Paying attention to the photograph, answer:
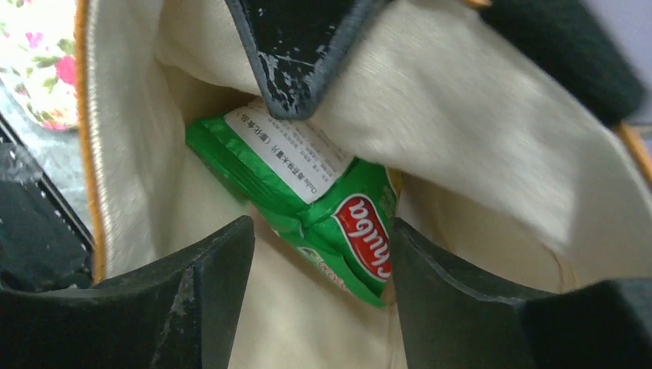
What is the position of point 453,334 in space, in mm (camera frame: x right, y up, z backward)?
(25, -32, -69)

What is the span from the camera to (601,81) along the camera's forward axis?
0.054m

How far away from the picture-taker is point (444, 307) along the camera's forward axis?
7.4 centimetres

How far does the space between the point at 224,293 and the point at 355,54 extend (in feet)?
0.277

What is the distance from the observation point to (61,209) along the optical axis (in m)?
0.306

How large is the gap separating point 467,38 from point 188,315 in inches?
3.47

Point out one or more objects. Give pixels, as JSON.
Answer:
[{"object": "green chip bag", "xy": [307, 184]}]

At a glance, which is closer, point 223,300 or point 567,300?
point 567,300

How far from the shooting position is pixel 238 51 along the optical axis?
9.3cm

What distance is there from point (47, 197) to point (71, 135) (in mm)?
61

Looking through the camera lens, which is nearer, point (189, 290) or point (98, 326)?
point (98, 326)

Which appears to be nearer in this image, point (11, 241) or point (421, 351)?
point (421, 351)

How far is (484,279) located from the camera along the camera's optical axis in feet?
0.257

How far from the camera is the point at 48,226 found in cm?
30.3

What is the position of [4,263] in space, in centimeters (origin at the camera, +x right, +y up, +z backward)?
(-28.8, -7.1, -29.0)

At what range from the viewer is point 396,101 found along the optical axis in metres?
0.074

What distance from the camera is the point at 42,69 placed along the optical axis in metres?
0.292
